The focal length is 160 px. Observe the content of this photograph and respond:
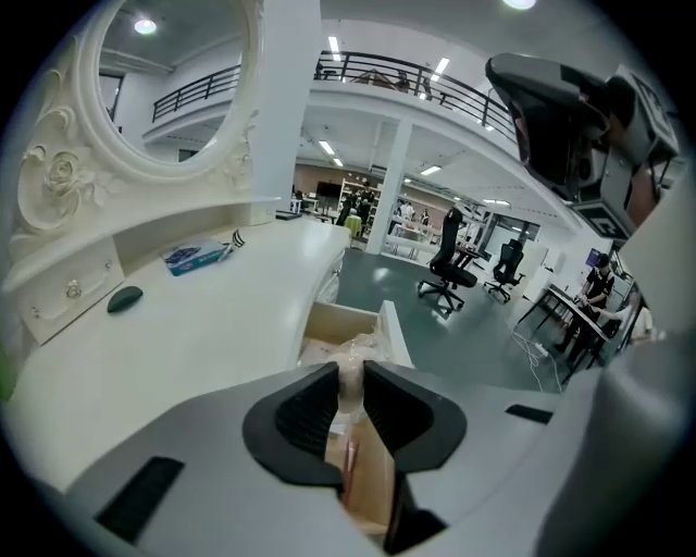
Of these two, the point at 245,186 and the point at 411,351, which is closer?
the point at 245,186

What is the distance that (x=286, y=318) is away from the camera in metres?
0.18

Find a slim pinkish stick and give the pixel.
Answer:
(349, 462)

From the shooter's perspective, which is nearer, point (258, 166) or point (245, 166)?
point (245, 166)

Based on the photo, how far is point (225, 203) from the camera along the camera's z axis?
327 mm

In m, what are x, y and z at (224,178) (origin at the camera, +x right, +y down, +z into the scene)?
(-0.389, -0.321, 0.397)

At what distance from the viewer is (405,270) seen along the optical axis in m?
2.62

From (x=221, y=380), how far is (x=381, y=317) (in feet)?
0.86

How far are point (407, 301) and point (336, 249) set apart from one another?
4.981ft

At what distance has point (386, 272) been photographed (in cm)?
236.3

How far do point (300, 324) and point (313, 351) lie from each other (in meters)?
0.14

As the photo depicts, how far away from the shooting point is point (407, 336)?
1.27m

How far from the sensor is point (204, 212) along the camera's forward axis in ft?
1.16

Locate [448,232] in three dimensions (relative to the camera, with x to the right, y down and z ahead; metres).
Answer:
(1.163, -0.559, 1.691)

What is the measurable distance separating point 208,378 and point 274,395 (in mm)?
89

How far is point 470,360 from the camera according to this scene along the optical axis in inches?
44.09

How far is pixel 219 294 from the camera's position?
0.18 meters

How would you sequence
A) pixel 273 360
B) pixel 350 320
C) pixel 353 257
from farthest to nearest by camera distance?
1. pixel 353 257
2. pixel 350 320
3. pixel 273 360
